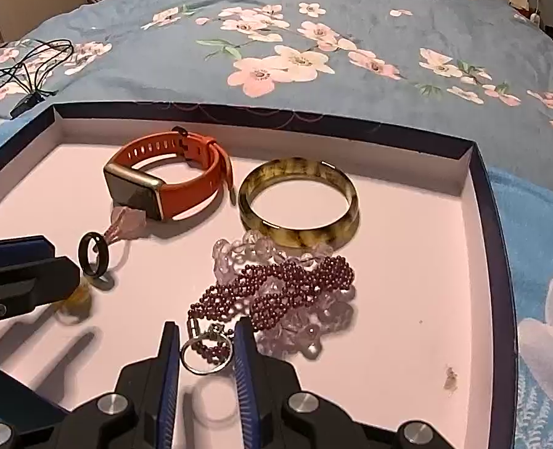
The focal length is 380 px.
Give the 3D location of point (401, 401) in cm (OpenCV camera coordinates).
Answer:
(5.0, 6.5, 12.7)

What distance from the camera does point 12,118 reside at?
547 mm

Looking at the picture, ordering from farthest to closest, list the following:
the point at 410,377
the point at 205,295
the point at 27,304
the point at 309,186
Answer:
the point at 309,186 → the point at 205,295 → the point at 410,377 → the point at 27,304

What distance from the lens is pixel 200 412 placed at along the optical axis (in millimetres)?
124

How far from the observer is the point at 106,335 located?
0.477 feet

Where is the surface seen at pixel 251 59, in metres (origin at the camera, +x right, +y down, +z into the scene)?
(-0.026, -0.220, 0.472)

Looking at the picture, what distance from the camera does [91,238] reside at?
0.166m

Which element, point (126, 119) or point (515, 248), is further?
point (126, 119)

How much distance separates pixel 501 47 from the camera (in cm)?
73.3

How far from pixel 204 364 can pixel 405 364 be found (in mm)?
80

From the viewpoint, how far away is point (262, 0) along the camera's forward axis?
2.393 ft

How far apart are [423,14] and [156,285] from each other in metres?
1.040

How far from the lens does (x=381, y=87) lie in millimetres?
460

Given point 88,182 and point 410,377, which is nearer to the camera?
point 410,377

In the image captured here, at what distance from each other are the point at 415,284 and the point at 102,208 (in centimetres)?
17.3

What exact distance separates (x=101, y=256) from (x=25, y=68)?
0.872 metres

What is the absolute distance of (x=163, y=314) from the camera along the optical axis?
15.4 cm

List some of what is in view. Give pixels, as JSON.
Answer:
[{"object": "thin silver ring", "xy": [205, 356]}]
